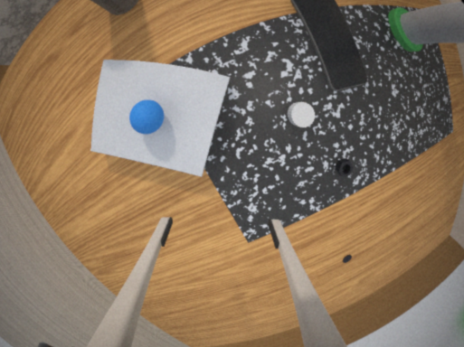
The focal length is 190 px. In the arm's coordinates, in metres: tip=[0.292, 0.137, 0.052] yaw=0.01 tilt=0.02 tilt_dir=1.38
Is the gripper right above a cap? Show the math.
Cap: pixel (301, 114)
Spot straight below the gripper: (221, 163)
Gap right in the picture ~ 0.104 m
Gap up in the picture ~ 0.080 m
Picture right, in the arm's axes = (cos(yaw), sin(yaw)) = (cos(0.01), sin(0.01)) = (1.000, 0.010)
Picture up, in the arm's axes = (-sin(yaw), cos(yaw)) = (-0.010, 1.000)
Move = gap right * picture right + gap up * picture up = 0.104 * (1.000, 0.010) + 0.080 * (-0.010, 1.000) = (0.103, 0.081) m
New position = tip + move = (0.292, 0.137) + (0.103, 0.081) = (0.395, 0.218) m
Length of the move = sqrt(0.103**2 + 0.081**2) = 0.131 m
Lined up (within 0.02 m)? 0.131 >= 0.02, so no
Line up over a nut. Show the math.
Nut: pixel (346, 169)
Spot straight below the gripper: (221, 163)
Gap right in the picture ~ 0.204 m
Gap up in the picture ~ 0.005 m (as if seen from straight overhead; perspective puts the point's pixel below the landing spot)
Picture right, in the arm's axes = (cos(yaw), sin(yaw)) = (cos(0.01), sin(0.01)) = (1.000, 0.010)
Picture up, in the arm's axes = (-sin(yaw), cos(yaw)) = (-0.010, 1.000)
Move = gap right * picture right + gap up * picture up = 0.204 * (1.000, 0.010) + 0.005 * (-0.010, 1.000) = (0.204, 0.007) m
New position = tip + move = (0.292, 0.137) + (0.204, 0.007) = (0.496, 0.144) m
Length of the move = sqrt(0.204**2 + 0.007**2) = 0.204 m
Lined up before moving (within 0.02 m)? 0.204 >= 0.02, so no
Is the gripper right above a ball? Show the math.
Ball: pixel (146, 117)
Spot straight below the gripper: (221, 163)
Gap right in the picture ~ -0.077 m
Gap up in the picture ~ 0.074 m
Picture right, in the arm's axes = (cos(yaw), sin(yaw)) = (cos(0.01), sin(0.01)) = (1.000, 0.010)
Picture up, in the arm's axes = (-sin(yaw), cos(yaw)) = (-0.010, 1.000)
Move = gap right * picture right + gap up * picture up = -0.077 * (1.000, 0.010) + 0.074 * (-0.010, 1.000) = (-0.078, 0.073) m
New position = tip + move = (0.292, 0.137) + (-0.078, 0.073) = (0.214, 0.210) m
Length of the move = sqrt((-0.078)**2 + 0.073**2) = 0.107 m
Lined up (within 0.02 m)? 0.107 >= 0.02, so no
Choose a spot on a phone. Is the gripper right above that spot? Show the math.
Phone: pixel (331, 40)
Spot straight below the gripper: (221, 163)
Gap right in the picture ~ 0.150 m
Gap up in the picture ~ 0.202 m
Picture right, in the arm's axes = (cos(yaw), sin(yaw)) = (cos(0.01), sin(0.01)) = (1.000, 0.010)
Picture up, in the arm's axes = (-sin(yaw), cos(yaw)) = (-0.010, 1.000)
Move = gap right * picture right + gap up * picture up = 0.150 * (1.000, 0.010) + 0.202 * (-0.010, 1.000) = (0.148, 0.204) m
New position = tip + move = (0.292, 0.137) + (0.148, 0.204) = (0.440, 0.341) m
Length of the move = sqrt(0.148**2 + 0.204**2) = 0.252 m
Lined up (within 0.02 m)? 0.252 >= 0.02, so no
